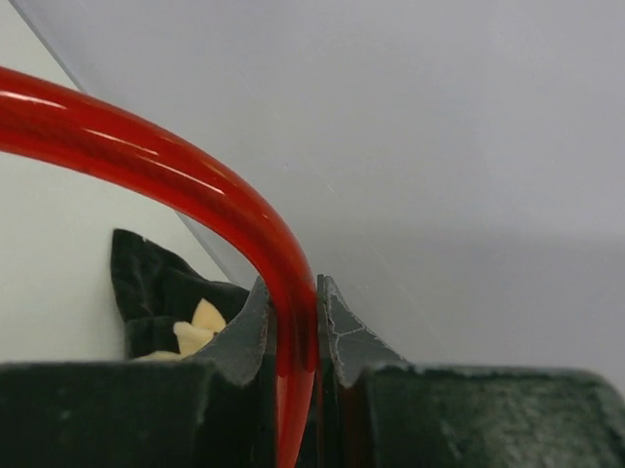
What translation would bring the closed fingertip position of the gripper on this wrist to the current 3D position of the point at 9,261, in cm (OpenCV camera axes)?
(-33.4, 1.4, 31.1)

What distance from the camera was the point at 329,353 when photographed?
3.15 inches

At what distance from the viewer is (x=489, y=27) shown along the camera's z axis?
1.657ft

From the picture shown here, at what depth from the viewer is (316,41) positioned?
568mm

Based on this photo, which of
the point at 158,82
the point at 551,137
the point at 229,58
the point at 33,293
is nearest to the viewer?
the point at 33,293

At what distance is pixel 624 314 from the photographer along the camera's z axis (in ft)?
1.919

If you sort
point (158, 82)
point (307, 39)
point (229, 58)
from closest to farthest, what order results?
point (307, 39) → point (229, 58) → point (158, 82)

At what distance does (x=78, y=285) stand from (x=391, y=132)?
17.78 inches

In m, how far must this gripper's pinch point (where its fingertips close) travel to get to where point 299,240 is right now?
0.545

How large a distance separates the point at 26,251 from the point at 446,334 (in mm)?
600

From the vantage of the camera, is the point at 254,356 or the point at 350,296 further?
the point at 350,296

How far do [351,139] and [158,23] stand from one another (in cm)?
33.7

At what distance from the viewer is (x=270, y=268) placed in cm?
10.5

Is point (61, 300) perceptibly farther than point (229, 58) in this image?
No

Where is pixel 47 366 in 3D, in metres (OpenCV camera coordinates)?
(-0.022, 0.011, 0.034)

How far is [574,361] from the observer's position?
0.631 metres

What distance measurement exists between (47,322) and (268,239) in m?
0.467

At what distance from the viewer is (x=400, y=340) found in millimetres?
696

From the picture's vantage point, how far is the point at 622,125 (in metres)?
0.504

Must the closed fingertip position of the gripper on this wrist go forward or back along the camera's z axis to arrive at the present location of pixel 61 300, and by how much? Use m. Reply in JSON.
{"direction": "forward", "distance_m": 0.334}

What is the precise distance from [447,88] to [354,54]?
5.14 inches

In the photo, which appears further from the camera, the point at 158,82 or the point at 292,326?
the point at 158,82

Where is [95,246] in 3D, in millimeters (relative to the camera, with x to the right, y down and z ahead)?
(-289, 16, 554)

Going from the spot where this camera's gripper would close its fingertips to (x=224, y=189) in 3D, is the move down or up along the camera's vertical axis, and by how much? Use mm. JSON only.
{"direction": "up", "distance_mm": 27}

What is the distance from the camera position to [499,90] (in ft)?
1.731

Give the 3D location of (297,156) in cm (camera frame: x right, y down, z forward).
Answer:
(-2.3, -11.8, 64.0)

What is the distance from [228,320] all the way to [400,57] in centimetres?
39.4
